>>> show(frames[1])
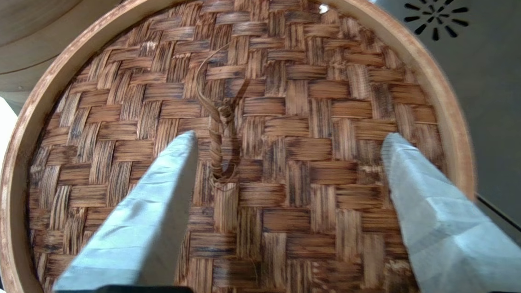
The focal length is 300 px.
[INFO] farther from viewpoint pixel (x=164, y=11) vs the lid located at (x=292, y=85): Pixel (x=164, y=11)
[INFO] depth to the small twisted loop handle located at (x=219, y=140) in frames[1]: 17.6 cm
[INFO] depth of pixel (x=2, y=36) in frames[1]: 25.1 cm
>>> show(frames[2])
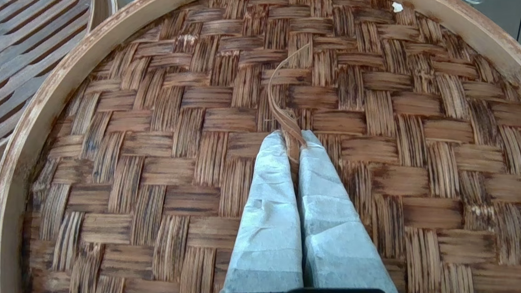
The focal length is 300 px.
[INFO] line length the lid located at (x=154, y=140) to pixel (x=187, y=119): 2.0 cm
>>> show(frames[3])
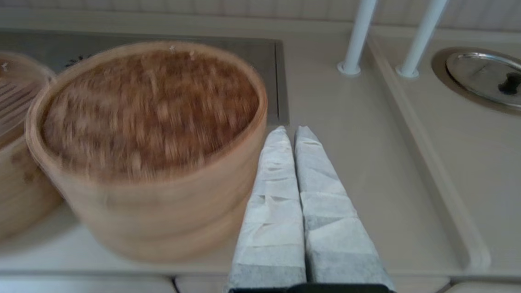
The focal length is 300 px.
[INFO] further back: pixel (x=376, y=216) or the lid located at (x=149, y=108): Pixel (x=376, y=216)
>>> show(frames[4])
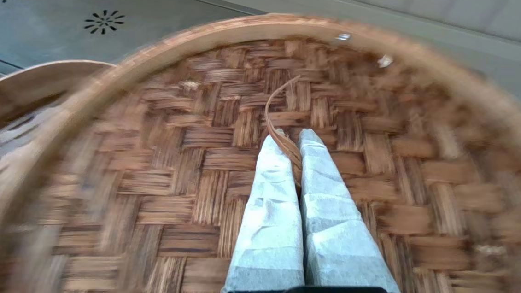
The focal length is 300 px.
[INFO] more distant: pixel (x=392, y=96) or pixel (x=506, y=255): Pixel (x=392, y=96)
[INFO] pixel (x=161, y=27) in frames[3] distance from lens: 83.7 cm
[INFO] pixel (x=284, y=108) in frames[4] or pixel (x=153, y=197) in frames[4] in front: Pixel (x=153, y=197) in frames[4]
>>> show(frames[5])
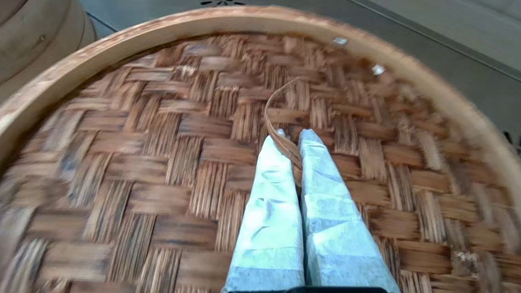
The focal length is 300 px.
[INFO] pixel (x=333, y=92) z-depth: 17.0 cm
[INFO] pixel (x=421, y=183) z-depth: 14.2 cm
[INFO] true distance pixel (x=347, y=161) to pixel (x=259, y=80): 6.7 cm
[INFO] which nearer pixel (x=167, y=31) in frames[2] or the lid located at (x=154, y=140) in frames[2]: The lid located at (x=154, y=140) in frames[2]
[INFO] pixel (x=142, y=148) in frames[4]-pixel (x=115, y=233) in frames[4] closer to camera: Pixel (x=115, y=233) in frames[4]
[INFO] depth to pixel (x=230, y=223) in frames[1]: 16.1 cm
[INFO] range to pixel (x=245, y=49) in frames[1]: 19.5 cm
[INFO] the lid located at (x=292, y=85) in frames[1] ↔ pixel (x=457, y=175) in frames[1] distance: 10.2 cm
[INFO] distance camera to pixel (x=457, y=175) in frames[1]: 15.0 cm
